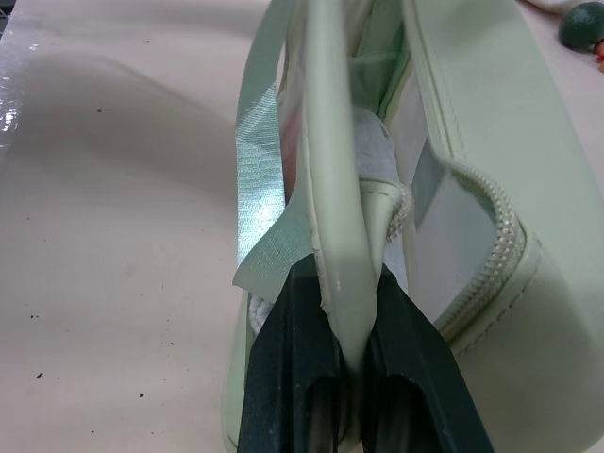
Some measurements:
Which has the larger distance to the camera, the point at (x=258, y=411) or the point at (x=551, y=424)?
point at (x=551, y=424)

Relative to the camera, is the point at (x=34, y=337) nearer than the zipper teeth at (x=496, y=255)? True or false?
False

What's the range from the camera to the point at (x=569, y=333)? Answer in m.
0.07

